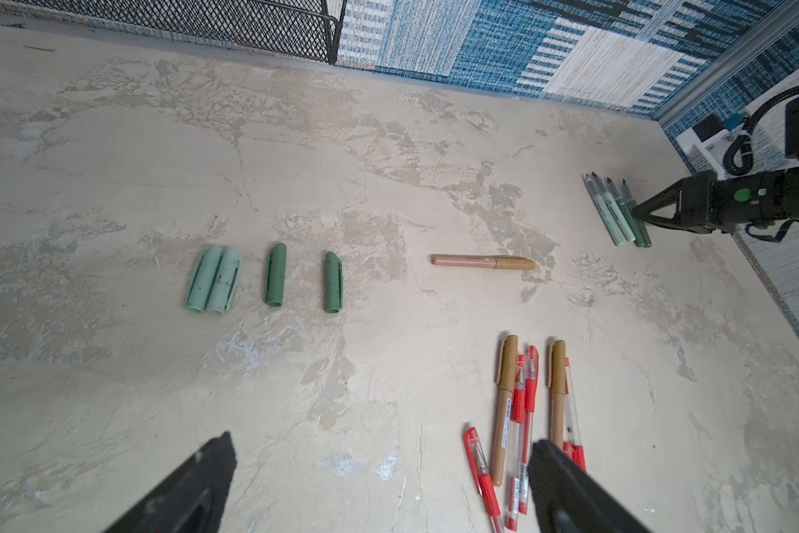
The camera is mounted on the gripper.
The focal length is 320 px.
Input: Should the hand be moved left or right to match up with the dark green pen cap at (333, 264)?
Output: left
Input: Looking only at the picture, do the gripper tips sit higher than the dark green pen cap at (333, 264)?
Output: no
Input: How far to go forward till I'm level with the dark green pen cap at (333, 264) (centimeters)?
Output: about 22.8 cm
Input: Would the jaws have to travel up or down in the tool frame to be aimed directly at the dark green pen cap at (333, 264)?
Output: down
